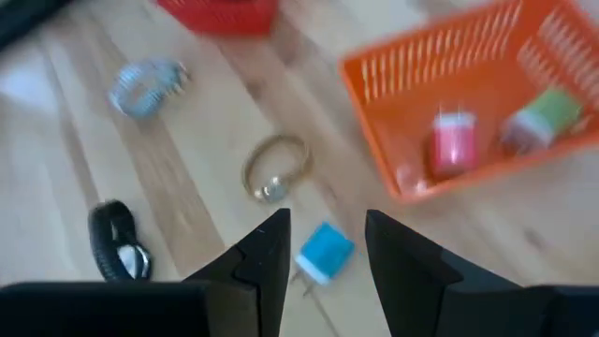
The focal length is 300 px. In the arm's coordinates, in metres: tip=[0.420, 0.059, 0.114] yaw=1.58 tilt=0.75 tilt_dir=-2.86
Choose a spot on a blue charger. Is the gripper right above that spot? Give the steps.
Blue charger: at (322, 253)
Where the gripper would land: (352, 249)
Offset right in the picture ~ -0.020 m
Offset up in the picture ~ -0.002 m
Picture right, in the arm's axes = (cos(yaw), sin(yaw)) = (cos(1.58), sin(1.58)) = (-0.009, 1.000)
Picture up, in the arm's axes = (-sin(yaw), cos(yaw)) = (-1.000, -0.009)
Move = offset right * picture right + offset up * picture up = -0.020 * (-0.009, 1.000) + (-0.002) * (-1.000, -0.009) = (0.002, -0.020) m
New position = tip + move = (0.420, 0.059) + (0.002, -0.020) = (0.422, 0.039) m
Distance to move = sqrt(0.002**2 + (-0.020)**2) = 0.02010 m
Lined up (within 0.02 m)? 0.02010 >= 0.02, so no
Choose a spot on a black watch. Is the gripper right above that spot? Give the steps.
Black watch: at (118, 241)
Where the gripper would land: (352, 249)
Offset right in the picture ~ -0.194 m
Offset up in the picture ~ 0.011 m
Picture right, in the arm's axes = (cos(yaw), sin(yaw)) = (cos(1.58), sin(1.58)) = (-0.009, 1.000)
Picture up, in the arm's axes = (-sin(yaw), cos(yaw)) = (-1.000, -0.009)
Move = offset right * picture right + offset up * picture up = -0.194 * (-0.009, 1.000) + 0.011 * (-1.000, -0.009) = (-0.009, -0.194) m
New position = tip + move = (0.420, 0.059) + (-0.009, -0.194) = (0.411, -0.135) m
Distance to move = sqrt((-0.009)**2 + (-0.194)**2) = 0.194 m
Lined up (within 0.02 m)? 0.194 >= 0.02, so no
